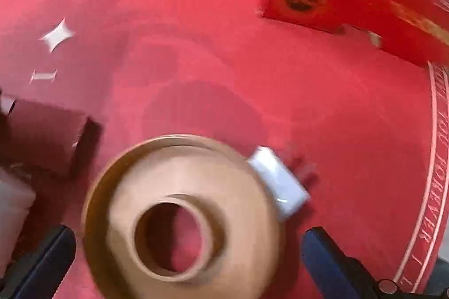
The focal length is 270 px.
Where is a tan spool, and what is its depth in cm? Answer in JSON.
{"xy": [185, 236], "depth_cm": 11.6}
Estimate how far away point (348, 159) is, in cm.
12.5
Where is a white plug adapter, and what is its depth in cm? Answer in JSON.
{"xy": [280, 183], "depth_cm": 11.0}
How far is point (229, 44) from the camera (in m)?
0.143
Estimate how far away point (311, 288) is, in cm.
10.8
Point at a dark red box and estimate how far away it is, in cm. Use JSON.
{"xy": [47, 134], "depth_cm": 12.2}
